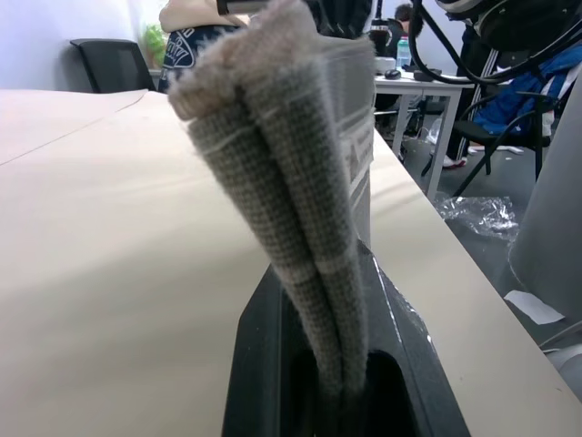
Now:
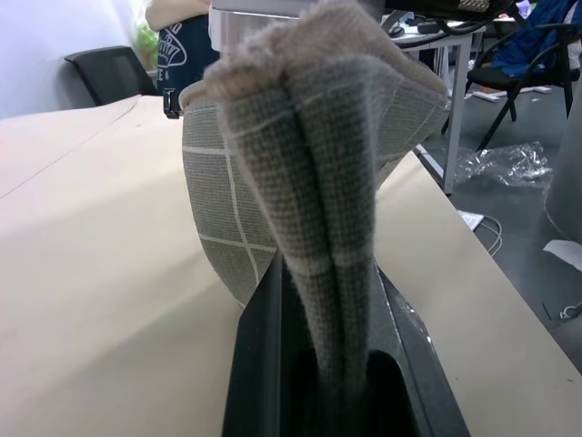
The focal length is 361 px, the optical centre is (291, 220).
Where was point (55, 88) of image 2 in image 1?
[55, 71]
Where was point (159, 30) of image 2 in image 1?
[171, 32]
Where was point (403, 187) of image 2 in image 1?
[402, 210]
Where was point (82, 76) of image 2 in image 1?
[85, 63]
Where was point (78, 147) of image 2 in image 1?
[81, 129]
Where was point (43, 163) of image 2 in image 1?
[44, 138]
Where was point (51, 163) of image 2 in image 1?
[53, 140]
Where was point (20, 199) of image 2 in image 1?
[21, 169]
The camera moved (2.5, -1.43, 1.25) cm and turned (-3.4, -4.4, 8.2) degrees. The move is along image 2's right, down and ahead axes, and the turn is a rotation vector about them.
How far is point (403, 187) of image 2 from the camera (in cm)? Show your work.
In image 1: (402, 210)
Lens distortion: small
With the camera's turn undone = (402, 210) rotated by (3.4, 4.4, -8.2) degrees = (429, 170)
Shift in x = 429 - 403 = 26 px
Pixels from centre = 429 - 291 = 138 px
Depth = (focal length * move right - pixels from centre * move ahead) / shift = (361 * 2.5 - 138 * 1.25) / 26 = (902.5 - 172.5) / 26 = 730 / 26 = 28.1 cm
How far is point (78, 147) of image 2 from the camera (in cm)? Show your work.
In image 1: (81, 129)
Lens distortion: small
With the camera's turn undone = (81, 129) rotated by (3.4, 4.4, -8.2) degrees = (102, 139)
Shift in x = 102 - 78 = 24 px
Pixels from centre = 102 - 291 = -189 px
Depth = (focal length * move right - pixels from centre * move ahead) / shift = (361 * 2.5 - (-189) * 1.25) / 24 = (902.5 - (-236.25)) / 24 = 1138.75 / 24 = 47.4 cm
